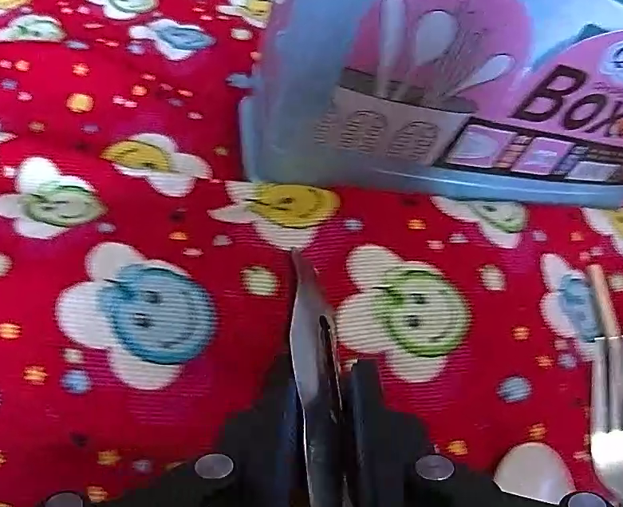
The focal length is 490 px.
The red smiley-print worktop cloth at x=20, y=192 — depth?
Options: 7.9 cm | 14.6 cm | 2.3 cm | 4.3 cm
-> 14.6 cm
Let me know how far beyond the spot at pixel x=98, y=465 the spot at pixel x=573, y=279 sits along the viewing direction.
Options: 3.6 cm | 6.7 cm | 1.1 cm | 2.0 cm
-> 6.7 cm
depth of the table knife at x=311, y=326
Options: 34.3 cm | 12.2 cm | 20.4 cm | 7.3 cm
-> 12.2 cm
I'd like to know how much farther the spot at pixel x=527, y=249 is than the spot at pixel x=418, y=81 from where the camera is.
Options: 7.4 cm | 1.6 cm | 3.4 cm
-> 3.4 cm
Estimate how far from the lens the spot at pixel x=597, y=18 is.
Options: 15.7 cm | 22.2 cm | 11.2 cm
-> 11.2 cm
